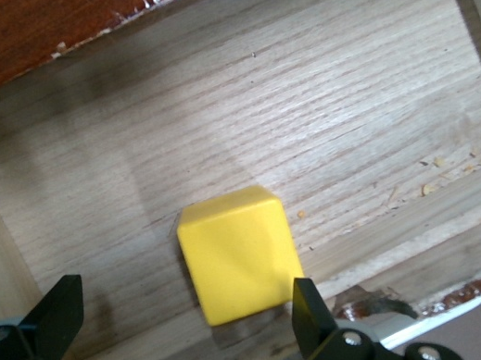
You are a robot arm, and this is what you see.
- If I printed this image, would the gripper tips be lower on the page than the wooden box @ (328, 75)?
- yes
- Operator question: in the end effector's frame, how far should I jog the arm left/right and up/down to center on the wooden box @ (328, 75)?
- right: 77 mm, up: 101 mm
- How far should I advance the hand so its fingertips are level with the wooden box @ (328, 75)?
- roughly 54 mm
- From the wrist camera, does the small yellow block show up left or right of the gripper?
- right
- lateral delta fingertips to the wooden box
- right: 77 mm
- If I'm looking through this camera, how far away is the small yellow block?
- roughly 161 mm
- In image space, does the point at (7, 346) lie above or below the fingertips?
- below
